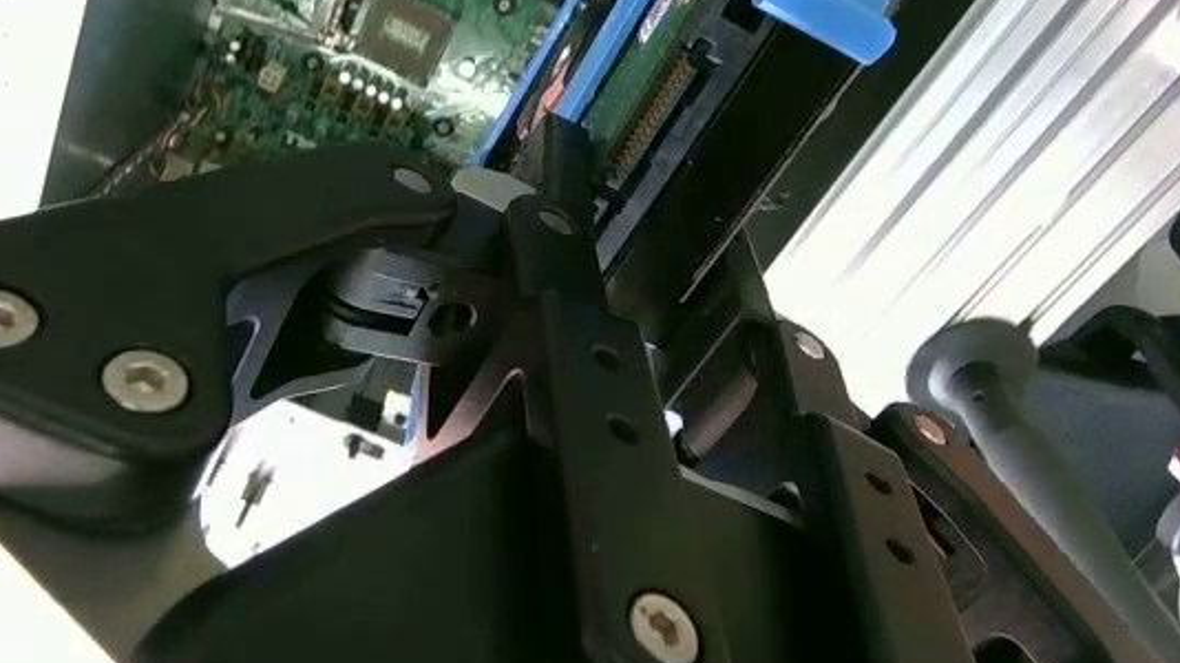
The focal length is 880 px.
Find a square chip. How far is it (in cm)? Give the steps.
Pixel: (403, 38)
Edges: (367, 16), (440, 54)
Apparent size = √((440 - 367)² + (54 - 16)²) = 82 px
Actual size ≈ 4.0 cm
Distance = focal length × actual size / apparent size = 880 × 4.0 / 82 = 42.9 cm
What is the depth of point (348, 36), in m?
0.443
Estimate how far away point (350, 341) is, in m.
0.106
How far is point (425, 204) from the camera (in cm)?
11.0
